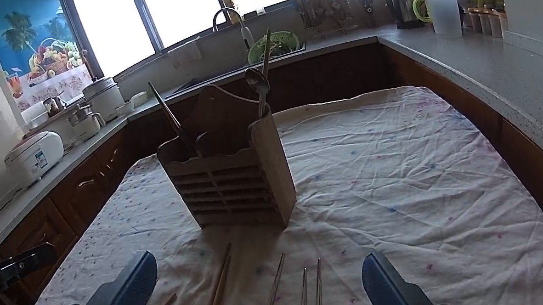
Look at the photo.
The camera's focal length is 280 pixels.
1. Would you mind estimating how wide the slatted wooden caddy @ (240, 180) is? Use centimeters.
15.7 cm
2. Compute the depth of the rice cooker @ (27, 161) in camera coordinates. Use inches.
41.6 in
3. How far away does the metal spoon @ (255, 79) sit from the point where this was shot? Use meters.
0.306 m
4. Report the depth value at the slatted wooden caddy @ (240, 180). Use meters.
0.340 m
